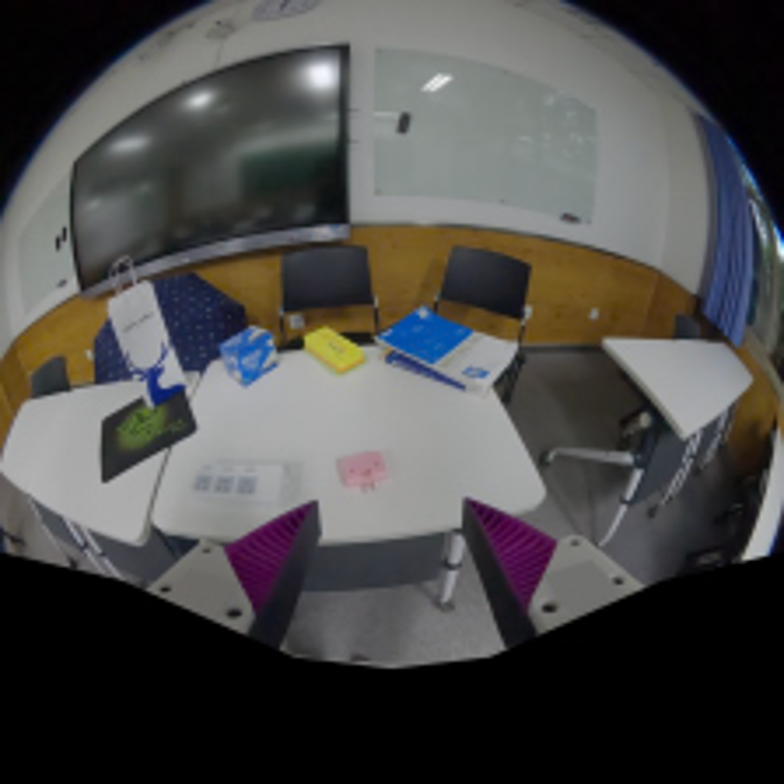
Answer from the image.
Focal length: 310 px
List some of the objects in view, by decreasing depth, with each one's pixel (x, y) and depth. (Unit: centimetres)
1. black chair: [488, 281]; 147.0 cm
2. black chair: [337, 274]; 143.3 cm
3. blue book: [425, 334]; 83.2 cm
4. blue book: [393, 358]; 76.4 cm
5. yellow box: [330, 348]; 75.2 cm
6. blue and white box: [246, 355]; 66.3 cm
7. white paper bag: [173, 369]; 63.4 cm
8. pink case: [365, 467]; 51.5 cm

